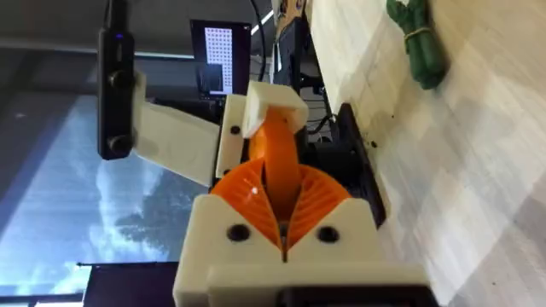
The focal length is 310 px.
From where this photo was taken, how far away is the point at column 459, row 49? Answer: 0.25 m
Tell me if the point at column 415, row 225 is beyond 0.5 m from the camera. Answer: no
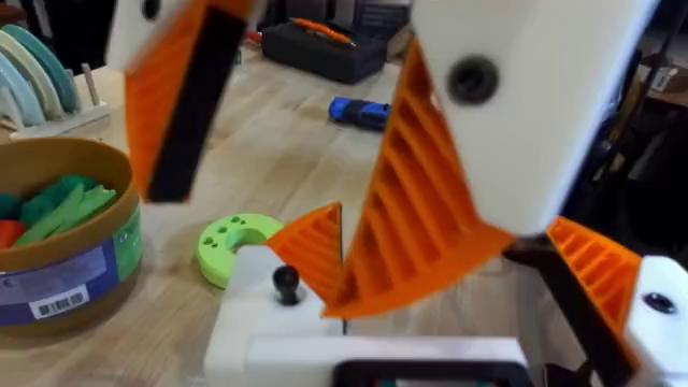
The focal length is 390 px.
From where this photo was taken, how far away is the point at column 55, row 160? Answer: 0.33 m
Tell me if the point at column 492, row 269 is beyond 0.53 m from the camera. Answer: no
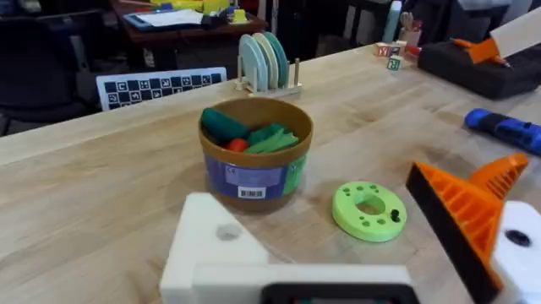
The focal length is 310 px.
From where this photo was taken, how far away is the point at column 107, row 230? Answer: 0.36 m
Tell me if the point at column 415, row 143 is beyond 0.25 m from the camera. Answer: yes
